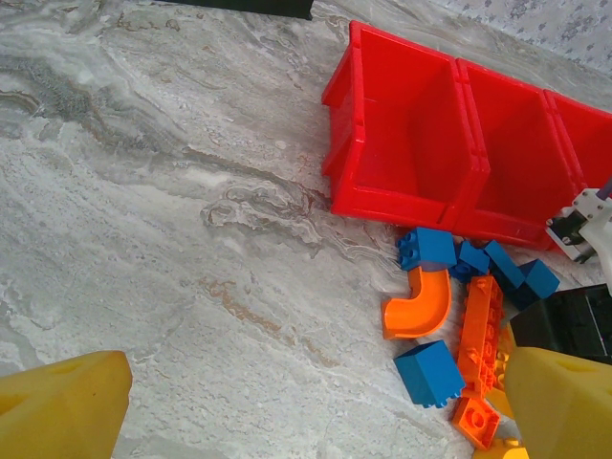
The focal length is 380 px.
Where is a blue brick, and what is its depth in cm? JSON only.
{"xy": [429, 372], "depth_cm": 28.4}
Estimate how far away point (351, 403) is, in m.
0.285
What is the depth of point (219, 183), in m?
0.322
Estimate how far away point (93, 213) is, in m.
0.275
